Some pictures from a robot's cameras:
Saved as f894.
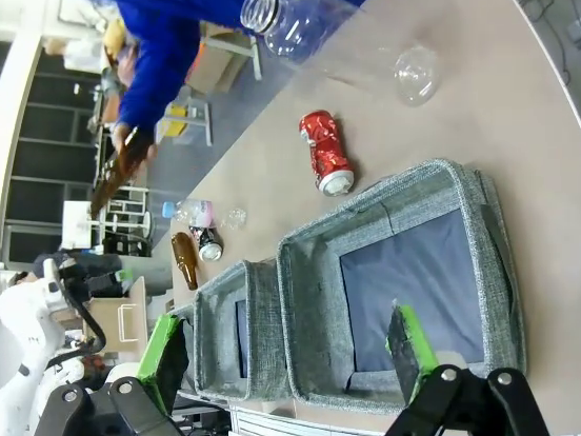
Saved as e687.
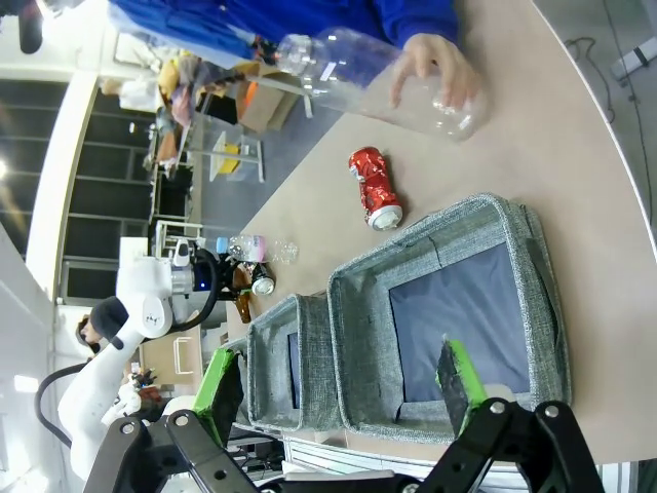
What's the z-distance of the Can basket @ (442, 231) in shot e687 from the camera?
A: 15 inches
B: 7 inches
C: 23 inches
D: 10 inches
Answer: A
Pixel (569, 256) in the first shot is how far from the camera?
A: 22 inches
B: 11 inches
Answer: B
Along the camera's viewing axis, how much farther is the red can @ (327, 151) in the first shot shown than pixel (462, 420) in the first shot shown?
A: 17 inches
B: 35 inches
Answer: A
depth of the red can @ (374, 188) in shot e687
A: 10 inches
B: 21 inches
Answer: B
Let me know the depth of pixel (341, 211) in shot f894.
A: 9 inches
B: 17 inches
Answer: B
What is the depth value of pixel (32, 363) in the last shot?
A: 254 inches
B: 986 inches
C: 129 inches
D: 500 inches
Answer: C
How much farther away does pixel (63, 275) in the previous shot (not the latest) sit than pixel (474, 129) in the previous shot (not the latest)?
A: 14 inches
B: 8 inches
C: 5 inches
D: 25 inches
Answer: A
